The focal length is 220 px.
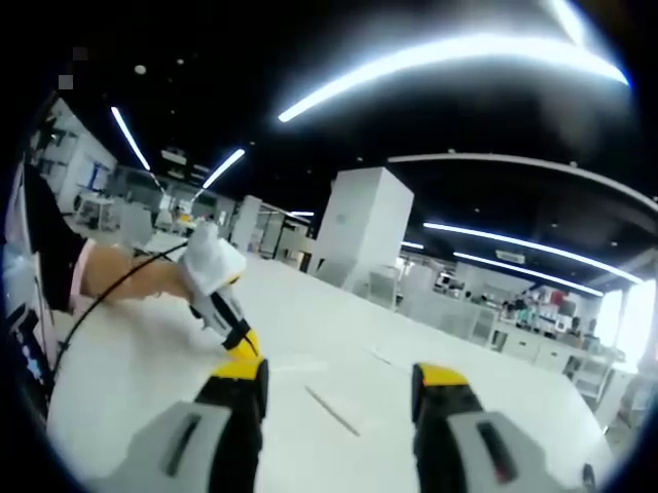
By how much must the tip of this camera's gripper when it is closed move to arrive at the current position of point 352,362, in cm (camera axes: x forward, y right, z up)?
(26.5, 2.1, -14.3)

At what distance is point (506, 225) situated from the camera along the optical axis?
3714mm

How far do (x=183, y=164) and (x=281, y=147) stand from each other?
10.495 ft

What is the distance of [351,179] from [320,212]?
1504 millimetres

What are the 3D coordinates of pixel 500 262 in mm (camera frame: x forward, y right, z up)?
(4305, 4122, -35)

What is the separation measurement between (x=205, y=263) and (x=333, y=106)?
305.2 centimetres

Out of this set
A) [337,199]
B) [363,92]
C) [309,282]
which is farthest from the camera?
[337,199]

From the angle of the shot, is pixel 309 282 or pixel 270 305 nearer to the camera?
pixel 270 305

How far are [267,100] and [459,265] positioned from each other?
548.4 centimetres

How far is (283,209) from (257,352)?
19.071 ft

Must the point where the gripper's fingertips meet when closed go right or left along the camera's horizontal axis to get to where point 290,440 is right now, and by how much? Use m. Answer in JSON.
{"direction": "left", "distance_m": 0.056}

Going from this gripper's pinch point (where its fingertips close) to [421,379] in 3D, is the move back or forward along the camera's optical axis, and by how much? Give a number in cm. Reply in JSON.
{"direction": "back", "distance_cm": 4.3}

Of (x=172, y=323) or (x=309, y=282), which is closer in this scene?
(x=172, y=323)

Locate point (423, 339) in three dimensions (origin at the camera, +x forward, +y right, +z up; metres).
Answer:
(0.691, 0.310, -0.279)

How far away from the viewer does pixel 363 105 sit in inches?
89.41

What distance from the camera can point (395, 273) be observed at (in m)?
3.094

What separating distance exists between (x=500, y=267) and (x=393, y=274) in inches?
134.93

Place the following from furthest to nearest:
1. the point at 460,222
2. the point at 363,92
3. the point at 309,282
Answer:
the point at 460,222 > the point at 363,92 > the point at 309,282

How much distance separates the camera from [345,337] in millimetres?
528

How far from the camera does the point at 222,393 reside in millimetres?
67

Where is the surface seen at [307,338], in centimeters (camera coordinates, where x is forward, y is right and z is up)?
(45.0, -6.1, -16.9)

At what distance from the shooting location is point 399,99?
197.5 centimetres

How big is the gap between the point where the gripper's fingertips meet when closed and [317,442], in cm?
13.7

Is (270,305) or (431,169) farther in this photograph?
(431,169)

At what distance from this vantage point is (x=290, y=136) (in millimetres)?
3354

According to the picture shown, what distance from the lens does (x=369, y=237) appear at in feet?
11.694

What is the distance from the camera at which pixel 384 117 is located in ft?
7.848
